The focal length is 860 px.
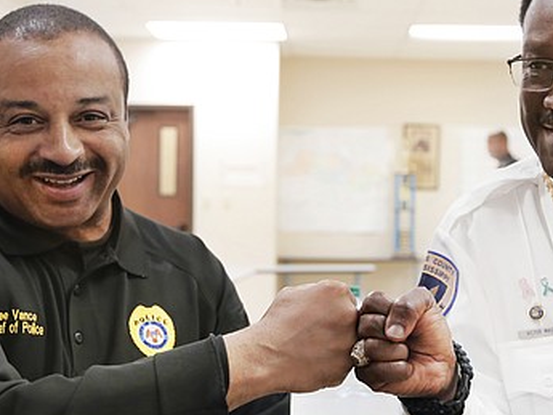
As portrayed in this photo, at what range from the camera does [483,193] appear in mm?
1463

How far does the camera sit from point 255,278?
28.1 feet

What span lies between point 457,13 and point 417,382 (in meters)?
6.39

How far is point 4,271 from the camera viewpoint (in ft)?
4.01

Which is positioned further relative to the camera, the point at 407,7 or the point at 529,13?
the point at 407,7

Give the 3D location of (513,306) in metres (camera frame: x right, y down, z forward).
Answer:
(0.38, 0.16, 1.36)

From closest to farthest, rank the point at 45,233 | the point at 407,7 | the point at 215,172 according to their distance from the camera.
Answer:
the point at 45,233
the point at 407,7
the point at 215,172

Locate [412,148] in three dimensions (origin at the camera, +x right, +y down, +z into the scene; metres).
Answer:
(1.49, -0.65, 9.33)

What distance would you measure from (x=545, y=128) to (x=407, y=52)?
307 inches

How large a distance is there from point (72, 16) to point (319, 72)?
8268mm

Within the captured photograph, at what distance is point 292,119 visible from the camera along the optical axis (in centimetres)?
939

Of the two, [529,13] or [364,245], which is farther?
[364,245]

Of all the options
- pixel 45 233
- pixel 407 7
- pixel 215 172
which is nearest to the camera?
pixel 45 233

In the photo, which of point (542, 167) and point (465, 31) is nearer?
point (542, 167)

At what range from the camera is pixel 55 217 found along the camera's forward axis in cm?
126

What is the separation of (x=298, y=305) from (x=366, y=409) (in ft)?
2.89

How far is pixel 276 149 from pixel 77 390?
785 cm

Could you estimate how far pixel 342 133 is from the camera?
30.6 feet

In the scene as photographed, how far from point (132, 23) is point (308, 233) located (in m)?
2.93

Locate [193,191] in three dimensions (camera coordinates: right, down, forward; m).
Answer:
(-0.83, -0.16, 8.62)

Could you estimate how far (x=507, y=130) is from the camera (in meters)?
9.29

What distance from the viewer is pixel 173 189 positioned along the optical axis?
8.68m

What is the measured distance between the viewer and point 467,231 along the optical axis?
144 centimetres
